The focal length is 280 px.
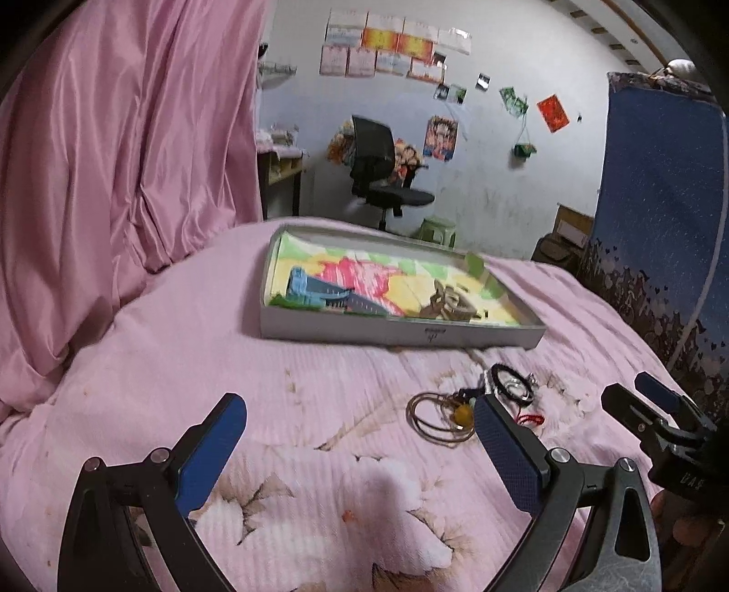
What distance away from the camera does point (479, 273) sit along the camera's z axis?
46.6 centimetres

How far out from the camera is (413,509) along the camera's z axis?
0.111 metres

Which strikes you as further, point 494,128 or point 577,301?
point 494,128

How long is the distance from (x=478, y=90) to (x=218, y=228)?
88.00 inches

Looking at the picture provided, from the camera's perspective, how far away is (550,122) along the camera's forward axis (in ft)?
5.380

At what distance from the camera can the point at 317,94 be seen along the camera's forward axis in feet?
5.163

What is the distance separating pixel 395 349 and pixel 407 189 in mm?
1784

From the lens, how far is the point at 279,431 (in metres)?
0.150

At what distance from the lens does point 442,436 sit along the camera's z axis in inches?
7.22

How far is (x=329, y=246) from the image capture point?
0.446 metres

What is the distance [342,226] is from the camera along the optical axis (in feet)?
2.027

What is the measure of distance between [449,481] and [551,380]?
19.7 centimetres

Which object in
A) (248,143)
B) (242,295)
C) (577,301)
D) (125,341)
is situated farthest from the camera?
(248,143)

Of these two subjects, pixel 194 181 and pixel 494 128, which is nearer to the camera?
pixel 194 181

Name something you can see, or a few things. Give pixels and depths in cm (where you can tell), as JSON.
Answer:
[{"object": "blue watch", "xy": [298, 286], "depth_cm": 24.6}, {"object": "shallow grey box", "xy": [401, 335], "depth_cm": 26.2}, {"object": "pink satin curtain", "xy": [114, 137]}, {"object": "blue patterned cloth", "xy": [661, 205]}]

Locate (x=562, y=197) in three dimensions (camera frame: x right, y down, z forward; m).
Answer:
(1.965, -1.166, 2.026)

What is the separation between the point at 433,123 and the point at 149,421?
7.714 ft

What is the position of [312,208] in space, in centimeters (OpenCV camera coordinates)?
(-37.7, -85.5, 206.3)
